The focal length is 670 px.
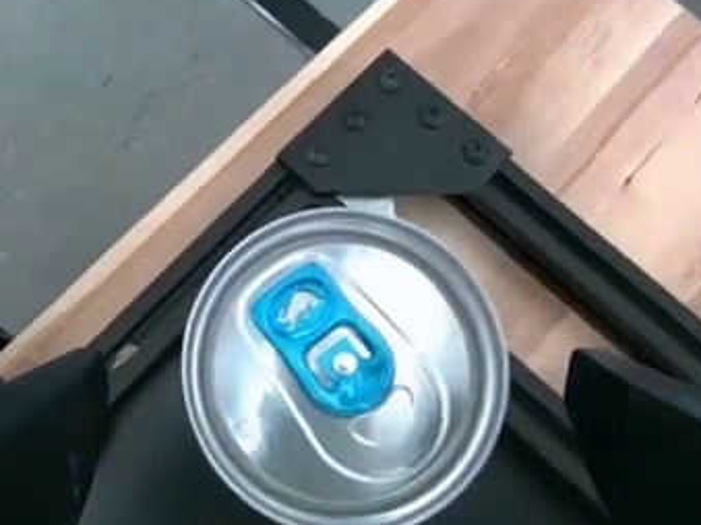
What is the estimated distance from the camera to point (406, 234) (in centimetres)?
11.5

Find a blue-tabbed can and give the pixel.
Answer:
[344,366]

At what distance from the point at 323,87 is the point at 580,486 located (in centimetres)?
17.0

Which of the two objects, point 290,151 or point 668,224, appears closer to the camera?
point 290,151

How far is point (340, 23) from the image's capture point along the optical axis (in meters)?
1.17

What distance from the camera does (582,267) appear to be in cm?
24.7

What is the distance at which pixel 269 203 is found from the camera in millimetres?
235

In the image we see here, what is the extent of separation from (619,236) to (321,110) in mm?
125

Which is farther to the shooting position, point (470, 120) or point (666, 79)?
point (666, 79)

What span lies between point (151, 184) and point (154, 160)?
0.04 m

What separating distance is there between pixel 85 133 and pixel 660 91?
38.77 inches

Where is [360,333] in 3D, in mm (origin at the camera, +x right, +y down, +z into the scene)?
(1, 11, 108)

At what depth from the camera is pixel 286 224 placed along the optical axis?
112mm

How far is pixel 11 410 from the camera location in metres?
0.08

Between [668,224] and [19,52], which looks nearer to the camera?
[668,224]

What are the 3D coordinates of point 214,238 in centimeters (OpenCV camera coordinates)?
(-4.7, -0.8, 22.7)

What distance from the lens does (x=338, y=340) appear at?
0.11 m

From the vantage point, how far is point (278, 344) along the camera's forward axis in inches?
4.18
